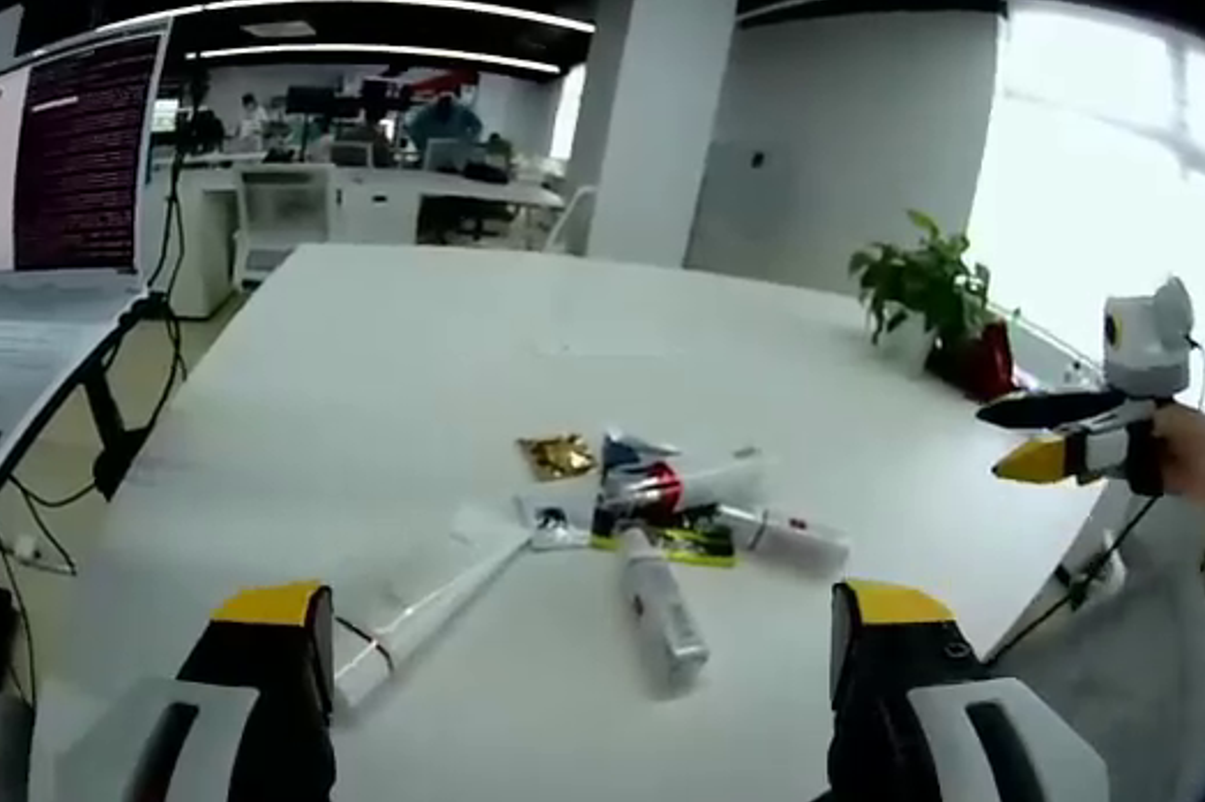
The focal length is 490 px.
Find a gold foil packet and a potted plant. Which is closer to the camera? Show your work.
Gold foil packet: pixel (561, 455), depth ~ 44.7 cm
Potted plant: pixel (925, 298), depth ~ 86.2 cm
Comparison: 44.7 < 86.2
Answer: gold foil packet
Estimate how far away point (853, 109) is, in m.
2.48
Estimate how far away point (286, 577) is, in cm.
25.7
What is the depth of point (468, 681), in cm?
22.9
